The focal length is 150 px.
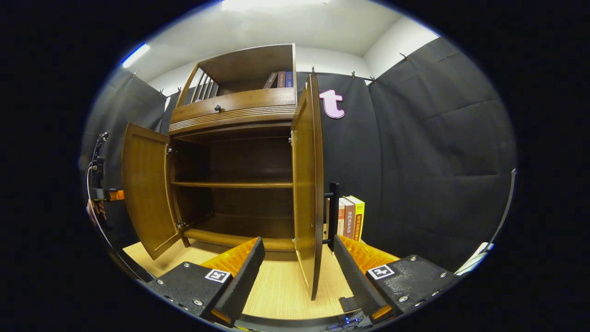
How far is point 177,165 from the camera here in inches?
22.47

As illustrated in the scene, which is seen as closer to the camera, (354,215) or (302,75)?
(354,215)

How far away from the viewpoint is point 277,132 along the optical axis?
68.9cm

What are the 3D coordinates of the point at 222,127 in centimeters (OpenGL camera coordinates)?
(-29.4, 18.7, -51.6)

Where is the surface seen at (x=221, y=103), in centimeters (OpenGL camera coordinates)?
(-31.2, 31.1, -50.7)

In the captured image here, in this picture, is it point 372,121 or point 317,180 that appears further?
point 372,121

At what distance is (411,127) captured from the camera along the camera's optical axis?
754mm

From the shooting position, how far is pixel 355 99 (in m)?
1.11

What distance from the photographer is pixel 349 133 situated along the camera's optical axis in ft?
3.61

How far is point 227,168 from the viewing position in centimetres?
88.1

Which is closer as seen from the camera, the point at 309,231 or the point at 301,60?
the point at 309,231

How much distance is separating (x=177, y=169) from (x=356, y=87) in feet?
5.15

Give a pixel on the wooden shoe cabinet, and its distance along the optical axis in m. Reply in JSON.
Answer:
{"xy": [233, 108], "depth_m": 0.505}

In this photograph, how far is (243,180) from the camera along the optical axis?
34.84 inches

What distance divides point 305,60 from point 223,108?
1.32m

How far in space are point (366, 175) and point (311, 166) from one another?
100.1 centimetres

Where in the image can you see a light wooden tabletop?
(276, 290)

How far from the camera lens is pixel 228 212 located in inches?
35.87

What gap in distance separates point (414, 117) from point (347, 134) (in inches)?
22.13
